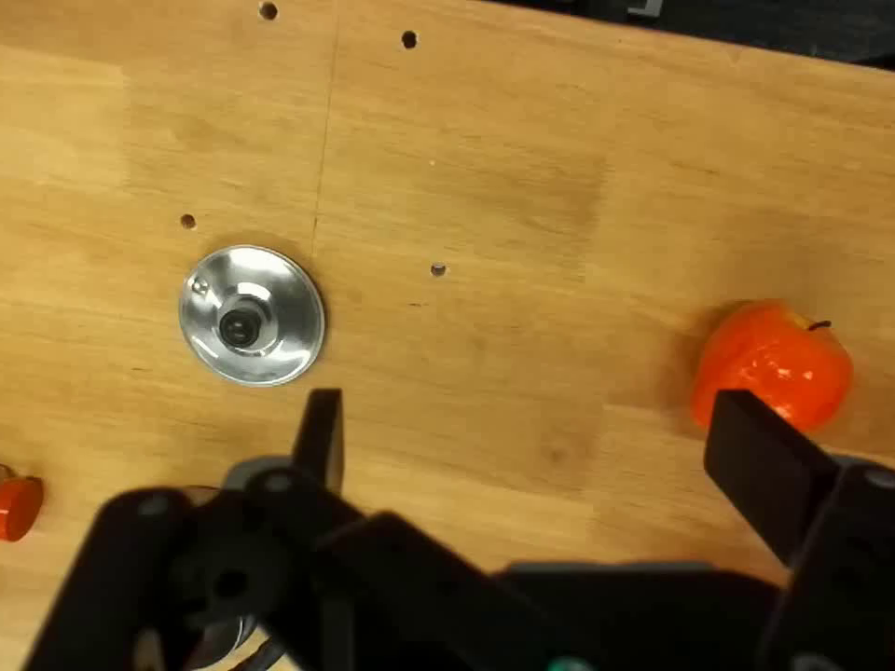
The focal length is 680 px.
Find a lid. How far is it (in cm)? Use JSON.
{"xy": [15, 501], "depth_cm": 47.9}
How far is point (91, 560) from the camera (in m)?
0.093
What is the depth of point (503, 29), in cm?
37.4
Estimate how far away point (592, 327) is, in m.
0.427
